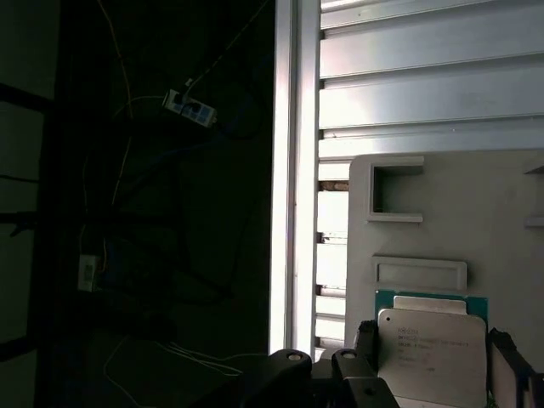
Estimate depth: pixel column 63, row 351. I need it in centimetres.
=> Somewhere near 141.3 cm.
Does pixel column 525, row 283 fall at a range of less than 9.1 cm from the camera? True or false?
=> false
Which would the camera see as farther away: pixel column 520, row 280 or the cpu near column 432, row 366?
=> Pixel column 520, row 280 is more distant.
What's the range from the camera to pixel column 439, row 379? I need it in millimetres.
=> I'd say 141 mm.
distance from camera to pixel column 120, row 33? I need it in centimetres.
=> It's about 137.8 cm away.
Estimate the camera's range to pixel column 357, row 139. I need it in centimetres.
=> 23.4 cm from the camera.
